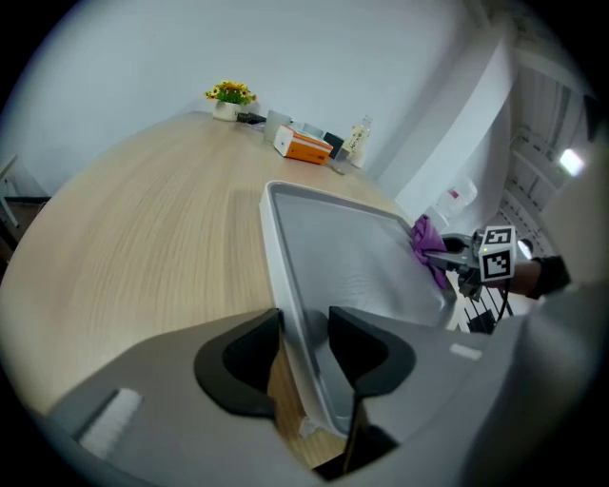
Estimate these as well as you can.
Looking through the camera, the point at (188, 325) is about 7 cm away.
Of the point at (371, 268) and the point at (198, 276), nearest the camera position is the point at (198, 276).
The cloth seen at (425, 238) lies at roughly 24 cm from the camera.
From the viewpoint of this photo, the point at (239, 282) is 11 cm away.
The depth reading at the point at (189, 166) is 17 cm.
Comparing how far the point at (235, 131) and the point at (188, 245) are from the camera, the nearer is the point at (188, 245).
